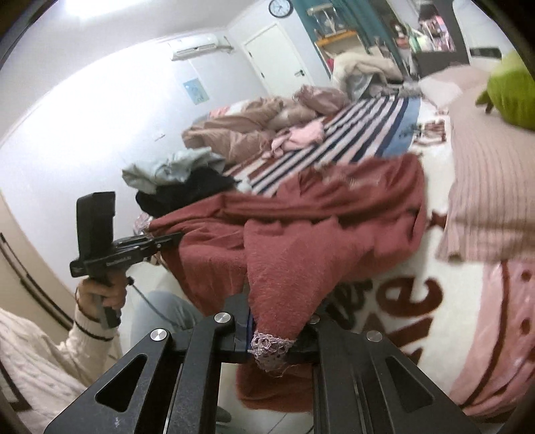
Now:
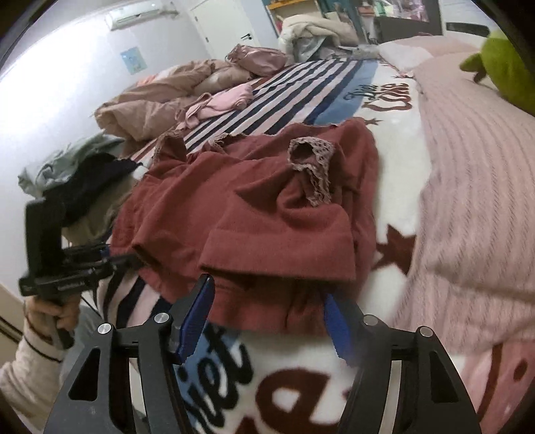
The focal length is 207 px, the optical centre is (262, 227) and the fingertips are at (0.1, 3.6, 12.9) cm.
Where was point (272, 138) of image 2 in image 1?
[356, 167]
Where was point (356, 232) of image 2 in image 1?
[414, 213]
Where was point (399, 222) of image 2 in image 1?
[438, 208]
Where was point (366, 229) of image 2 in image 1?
[420, 212]
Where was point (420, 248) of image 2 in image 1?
[449, 217]
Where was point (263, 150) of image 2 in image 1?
[355, 174]
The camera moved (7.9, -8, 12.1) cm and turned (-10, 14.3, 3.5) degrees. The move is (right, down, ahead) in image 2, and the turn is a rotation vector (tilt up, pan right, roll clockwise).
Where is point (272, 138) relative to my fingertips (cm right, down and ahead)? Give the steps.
Match in image 1: (356, 167)
Lens distortion: too large to triangulate
Depth ≈ 27.5 cm
Right of the camera ≈ 1.4 cm
Down from the camera ≈ -12.8 cm
From the fingertips = (right, down, depth) - fingertips = (1.4, -12.8, 27.5) - (0.1, 3.6, 12.9) = (1.3, -16.4, 14.6) cm
If I closed now, would that point be between the fingertips? no
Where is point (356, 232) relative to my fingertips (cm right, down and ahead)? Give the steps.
Match in image 1: (414, 213)
Lens distortion: too large to triangulate
Depth ≈ 13.6 cm
Right of the camera ≈ 6.7 cm
Down from the camera ≈ 0.4 cm
From the fingertips = (right, down, depth) - fingertips = (6.7, 0.4, 13.6) - (0.1, 3.6, 12.9) = (6.6, -3.2, 0.7) cm
If I closed now, would that point be between the fingertips? no
